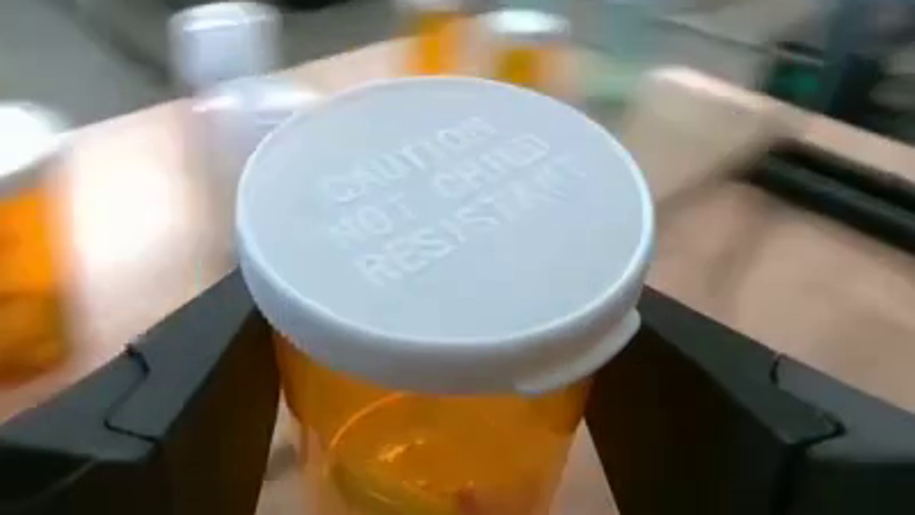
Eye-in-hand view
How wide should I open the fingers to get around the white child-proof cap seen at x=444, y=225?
43 millimeters
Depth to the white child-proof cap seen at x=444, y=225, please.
77 millimeters
